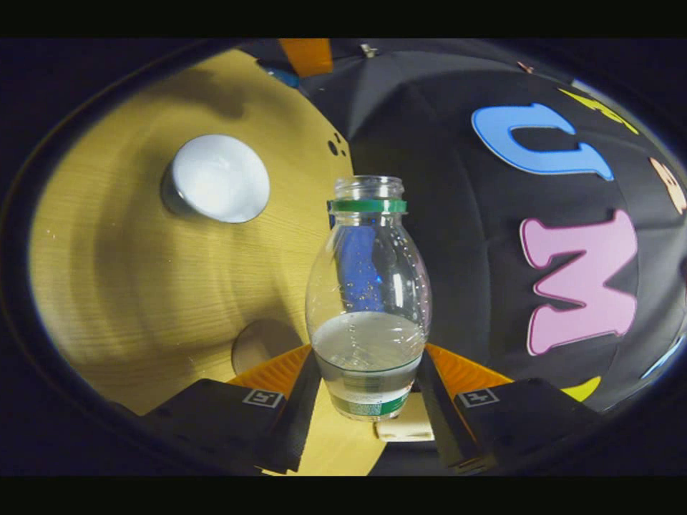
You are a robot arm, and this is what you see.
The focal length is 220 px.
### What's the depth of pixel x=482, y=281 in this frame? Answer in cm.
38cm

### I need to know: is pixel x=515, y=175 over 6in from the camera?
yes

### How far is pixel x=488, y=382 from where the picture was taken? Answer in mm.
68mm

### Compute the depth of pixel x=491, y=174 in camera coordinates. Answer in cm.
37cm

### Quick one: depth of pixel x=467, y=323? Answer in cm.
39cm

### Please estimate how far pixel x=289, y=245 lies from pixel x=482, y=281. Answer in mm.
382mm

